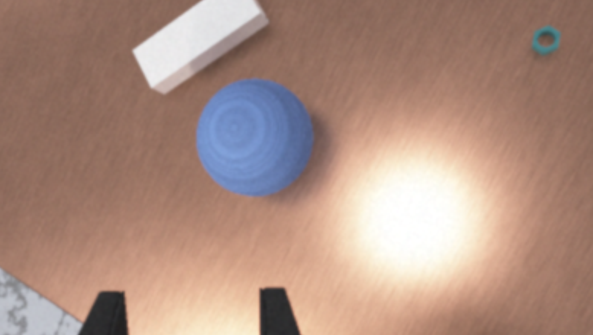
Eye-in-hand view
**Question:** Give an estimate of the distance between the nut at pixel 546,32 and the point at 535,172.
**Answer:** 7.5 cm.

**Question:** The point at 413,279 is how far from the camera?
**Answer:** 38.3 cm.

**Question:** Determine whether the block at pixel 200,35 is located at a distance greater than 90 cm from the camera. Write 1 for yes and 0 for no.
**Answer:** 0

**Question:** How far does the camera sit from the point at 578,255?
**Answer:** 36.3 cm.

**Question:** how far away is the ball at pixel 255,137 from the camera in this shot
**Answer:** 35.0 cm.

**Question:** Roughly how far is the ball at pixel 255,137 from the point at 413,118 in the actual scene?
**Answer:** 10.0 cm.

